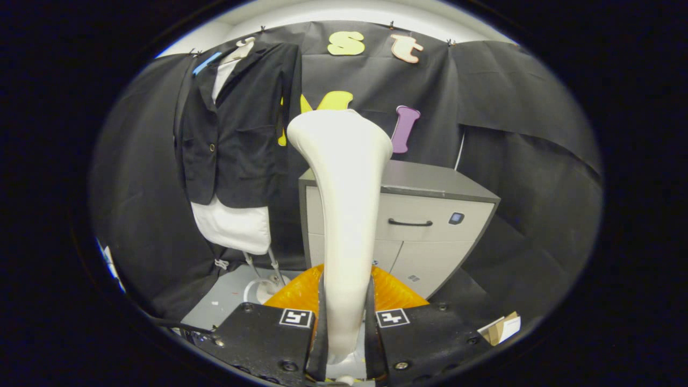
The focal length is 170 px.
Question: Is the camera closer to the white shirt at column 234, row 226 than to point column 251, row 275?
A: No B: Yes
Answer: B

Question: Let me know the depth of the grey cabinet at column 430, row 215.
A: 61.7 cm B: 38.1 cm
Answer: B

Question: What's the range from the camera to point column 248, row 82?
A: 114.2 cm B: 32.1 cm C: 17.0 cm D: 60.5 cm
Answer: B

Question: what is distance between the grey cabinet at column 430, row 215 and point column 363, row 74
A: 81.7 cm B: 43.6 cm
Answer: A

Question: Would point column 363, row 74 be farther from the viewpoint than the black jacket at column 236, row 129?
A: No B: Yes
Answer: B

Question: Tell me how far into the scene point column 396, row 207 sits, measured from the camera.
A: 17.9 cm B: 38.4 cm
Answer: B

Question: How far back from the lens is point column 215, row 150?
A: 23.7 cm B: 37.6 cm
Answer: B

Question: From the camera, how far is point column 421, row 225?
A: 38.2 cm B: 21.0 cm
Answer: A

